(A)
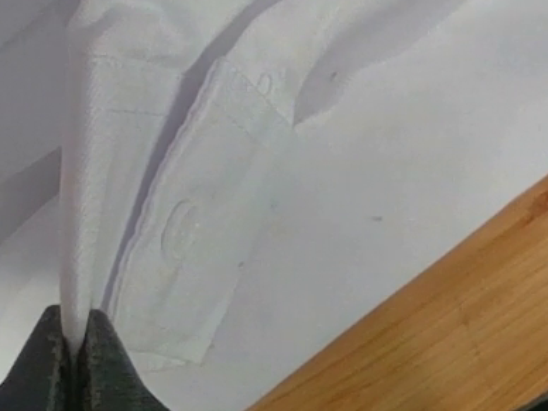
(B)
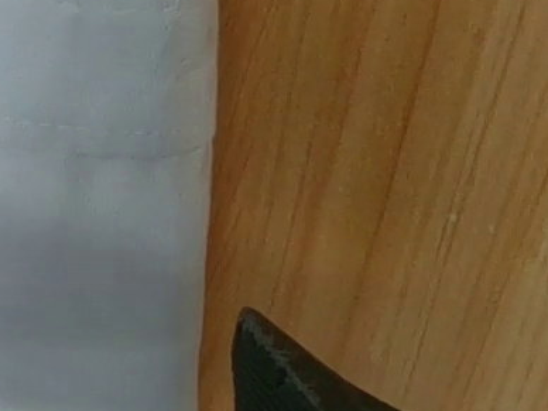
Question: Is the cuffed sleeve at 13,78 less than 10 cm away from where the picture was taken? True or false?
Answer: False

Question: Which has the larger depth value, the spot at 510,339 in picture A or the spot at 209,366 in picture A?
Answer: The spot at 510,339 in picture A

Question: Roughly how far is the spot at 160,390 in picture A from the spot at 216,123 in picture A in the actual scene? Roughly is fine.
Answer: About 9 cm

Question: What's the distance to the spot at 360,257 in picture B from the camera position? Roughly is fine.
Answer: About 16 cm

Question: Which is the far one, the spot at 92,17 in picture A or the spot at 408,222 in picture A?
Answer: The spot at 408,222 in picture A

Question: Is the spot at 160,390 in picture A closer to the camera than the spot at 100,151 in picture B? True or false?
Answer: False

